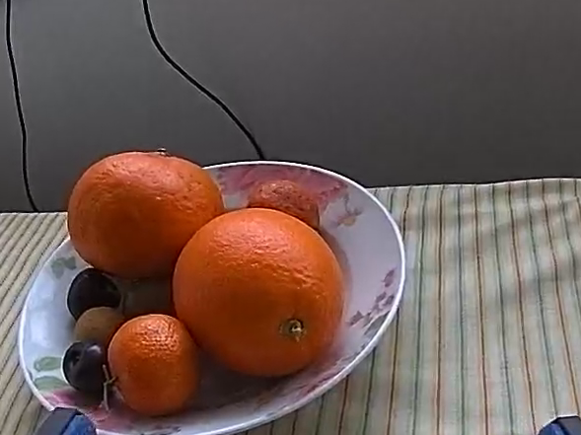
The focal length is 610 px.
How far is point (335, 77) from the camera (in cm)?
48.2
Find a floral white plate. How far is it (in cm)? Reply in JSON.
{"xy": [357, 226], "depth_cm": 28.1}
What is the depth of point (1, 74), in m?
0.509
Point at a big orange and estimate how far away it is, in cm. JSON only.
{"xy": [258, 284], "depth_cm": 20.5}
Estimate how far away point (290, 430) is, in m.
0.231
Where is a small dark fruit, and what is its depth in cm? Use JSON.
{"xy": [95, 288], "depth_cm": 26.6}
